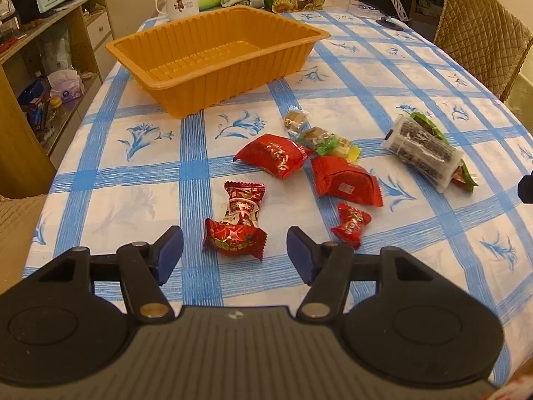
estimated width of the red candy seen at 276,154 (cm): 3.4
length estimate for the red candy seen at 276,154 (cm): 5.3
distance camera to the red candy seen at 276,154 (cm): 23.4
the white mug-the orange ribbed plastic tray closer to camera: orange ribbed plastic tray
